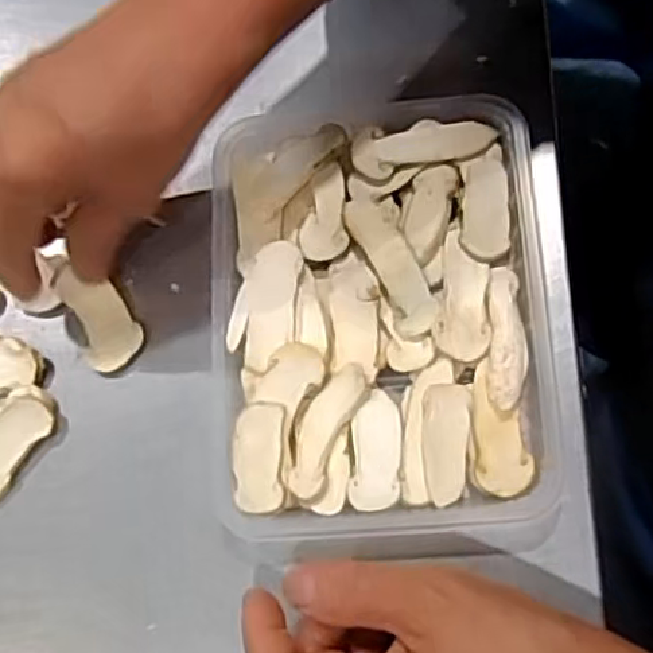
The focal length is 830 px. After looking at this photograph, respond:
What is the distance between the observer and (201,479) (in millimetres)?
353

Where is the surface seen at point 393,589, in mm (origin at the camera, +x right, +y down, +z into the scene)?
(23, 87, 276)

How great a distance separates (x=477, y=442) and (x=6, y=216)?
0.20 meters

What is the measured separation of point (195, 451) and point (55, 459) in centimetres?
6.1

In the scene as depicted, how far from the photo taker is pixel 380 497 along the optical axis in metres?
0.32

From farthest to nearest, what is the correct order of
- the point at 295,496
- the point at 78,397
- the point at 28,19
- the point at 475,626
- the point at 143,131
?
the point at 28,19 > the point at 78,397 > the point at 295,496 > the point at 143,131 > the point at 475,626

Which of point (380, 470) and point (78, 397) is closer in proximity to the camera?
point (380, 470)

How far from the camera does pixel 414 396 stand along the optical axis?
1.092ft

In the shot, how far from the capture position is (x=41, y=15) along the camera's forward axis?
441 millimetres

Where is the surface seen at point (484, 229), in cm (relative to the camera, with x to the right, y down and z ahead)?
(6.7, -4.1, 34.7)

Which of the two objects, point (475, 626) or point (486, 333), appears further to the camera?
point (486, 333)

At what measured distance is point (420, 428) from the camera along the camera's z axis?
1.068 feet

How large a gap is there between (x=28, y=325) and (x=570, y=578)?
25.5cm

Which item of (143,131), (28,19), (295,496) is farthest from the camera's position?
(28,19)

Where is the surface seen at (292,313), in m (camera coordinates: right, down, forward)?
(-0.014, -0.006, 0.347)

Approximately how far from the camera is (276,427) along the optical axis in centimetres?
33.1

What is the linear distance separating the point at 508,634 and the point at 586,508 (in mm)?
86

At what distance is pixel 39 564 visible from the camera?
13.86 inches

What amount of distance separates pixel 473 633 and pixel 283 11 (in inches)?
8.70

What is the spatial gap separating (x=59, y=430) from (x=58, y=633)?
0.272 feet

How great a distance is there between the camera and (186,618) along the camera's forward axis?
33.8cm

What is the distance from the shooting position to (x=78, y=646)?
340 millimetres

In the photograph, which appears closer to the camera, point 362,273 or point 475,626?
point 475,626
